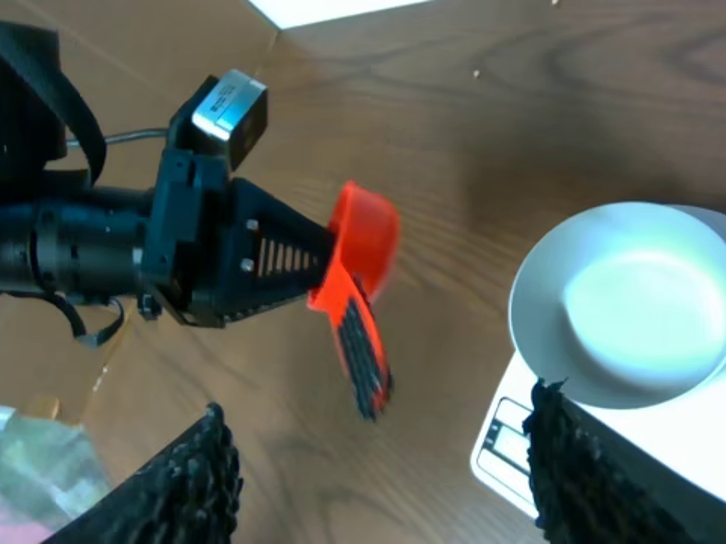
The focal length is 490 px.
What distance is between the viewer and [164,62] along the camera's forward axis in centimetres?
81.8

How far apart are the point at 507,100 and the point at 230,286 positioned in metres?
0.368

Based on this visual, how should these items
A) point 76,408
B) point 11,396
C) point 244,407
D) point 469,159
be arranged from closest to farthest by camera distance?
point 469,159 < point 244,407 < point 11,396 < point 76,408

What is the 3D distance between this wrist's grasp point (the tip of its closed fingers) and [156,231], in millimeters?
154

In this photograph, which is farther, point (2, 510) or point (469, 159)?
point (2, 510)

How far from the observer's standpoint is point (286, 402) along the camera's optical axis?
1.756 ft

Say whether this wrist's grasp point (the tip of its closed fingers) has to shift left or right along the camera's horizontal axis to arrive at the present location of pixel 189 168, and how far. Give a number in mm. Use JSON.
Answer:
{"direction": "left", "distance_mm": 79}

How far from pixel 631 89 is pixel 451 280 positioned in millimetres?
215

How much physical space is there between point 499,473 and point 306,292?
0.200 m

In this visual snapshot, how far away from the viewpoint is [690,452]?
26.8 cm

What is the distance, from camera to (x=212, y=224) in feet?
0.778

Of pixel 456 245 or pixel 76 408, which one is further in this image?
pixel 76 408

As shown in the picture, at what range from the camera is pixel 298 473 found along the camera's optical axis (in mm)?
486

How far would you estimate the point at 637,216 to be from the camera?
0.279 m

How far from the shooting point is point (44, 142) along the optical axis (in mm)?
220

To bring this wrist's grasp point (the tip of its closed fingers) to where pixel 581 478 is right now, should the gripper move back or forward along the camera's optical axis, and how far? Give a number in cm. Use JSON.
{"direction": "back", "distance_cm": 2.1}

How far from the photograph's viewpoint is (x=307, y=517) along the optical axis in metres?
0.459

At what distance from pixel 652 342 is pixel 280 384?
0.383m

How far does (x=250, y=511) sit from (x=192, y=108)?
424mm

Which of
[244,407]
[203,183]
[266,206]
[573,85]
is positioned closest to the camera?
[203,183]

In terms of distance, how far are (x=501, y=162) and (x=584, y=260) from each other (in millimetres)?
173

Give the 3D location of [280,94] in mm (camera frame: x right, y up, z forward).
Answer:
(-138, 297, 818)

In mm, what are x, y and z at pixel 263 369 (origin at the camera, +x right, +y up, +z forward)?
(-117, -115, 580)

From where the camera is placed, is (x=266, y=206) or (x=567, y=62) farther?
(x=567, y=62)

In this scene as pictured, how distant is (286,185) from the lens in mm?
701

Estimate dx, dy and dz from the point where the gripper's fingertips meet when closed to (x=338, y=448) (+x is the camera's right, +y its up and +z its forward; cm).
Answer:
(-2.4, -13.2, 37.0)

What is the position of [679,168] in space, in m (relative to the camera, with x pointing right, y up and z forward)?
(0.228, 0.075, 0.349)
